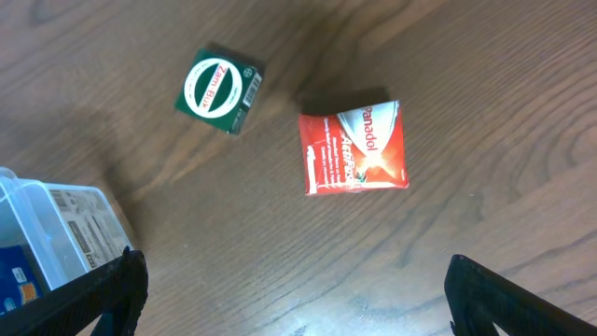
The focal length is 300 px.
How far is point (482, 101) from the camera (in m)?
0.262
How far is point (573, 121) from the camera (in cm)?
24.9
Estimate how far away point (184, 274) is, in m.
0.292
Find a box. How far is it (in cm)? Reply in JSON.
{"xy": [220, 88], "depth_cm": 27.4}
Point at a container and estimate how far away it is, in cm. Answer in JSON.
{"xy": [59, 220], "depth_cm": 23.9}
